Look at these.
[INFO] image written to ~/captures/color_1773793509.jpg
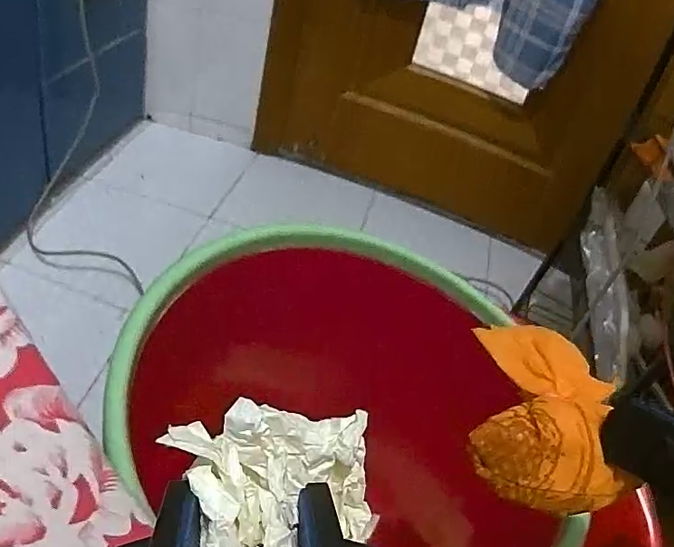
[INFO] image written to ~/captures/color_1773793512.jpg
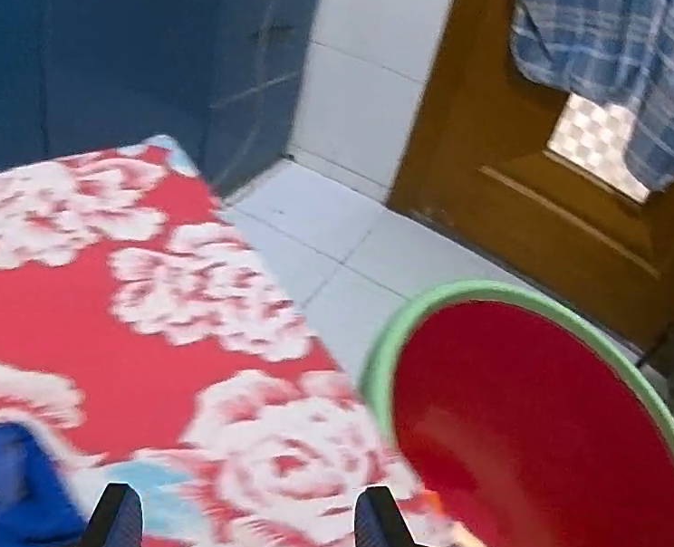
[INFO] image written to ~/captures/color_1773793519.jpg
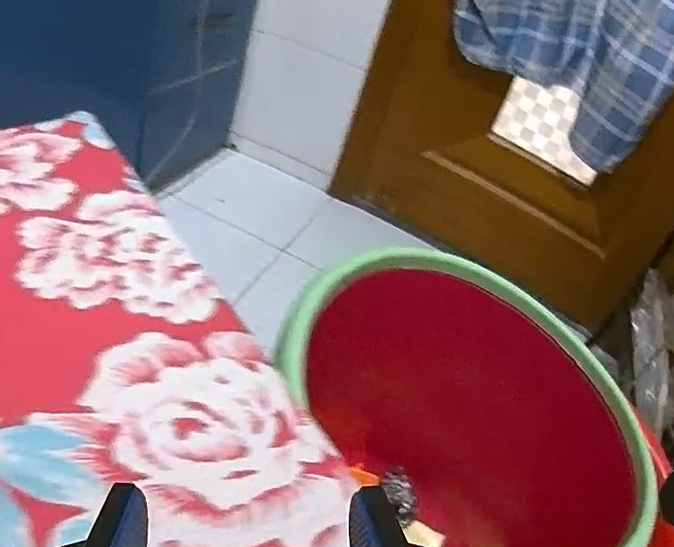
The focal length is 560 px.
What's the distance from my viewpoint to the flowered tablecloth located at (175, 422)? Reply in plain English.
The picture puts the flowered tablecloth located at (175, 422) at a depth of 21.2cm.
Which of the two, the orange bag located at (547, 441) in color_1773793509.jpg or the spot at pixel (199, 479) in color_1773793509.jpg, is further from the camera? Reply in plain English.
Of the orange bag located at (547, 441) in color_1773793509.jpg and the spot at pixel (199, 479) in color_1773793509.jpg, the one farther from the camera is the orange bag located at (547, 441) in color_1773793509.jpg.
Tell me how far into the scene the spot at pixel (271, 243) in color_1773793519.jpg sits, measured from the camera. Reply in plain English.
The estimated depth of the spot at pixel (271, 243) in color_1773793519.jpg from the camera is 122.3cm.
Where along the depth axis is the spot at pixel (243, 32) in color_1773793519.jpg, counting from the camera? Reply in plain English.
The distance from the camera to the spot at pixel (243, 32) in color_1773793519.jpg is 122.1cm.
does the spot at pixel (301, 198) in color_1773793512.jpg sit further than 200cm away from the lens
nope
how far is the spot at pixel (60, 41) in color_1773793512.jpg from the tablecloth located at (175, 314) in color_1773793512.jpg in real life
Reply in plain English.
distance from the tablecloth located at (175, 314) in color_1773793512.jpg to the spot at pixel (60, 41) in color_1773793512.jpg is roughly 54.9cm
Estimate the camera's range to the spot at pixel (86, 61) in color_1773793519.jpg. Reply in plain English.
The distance between the lens and the spot at pixel (86, 61) in color_1773793519.jpg is 78.3cm.
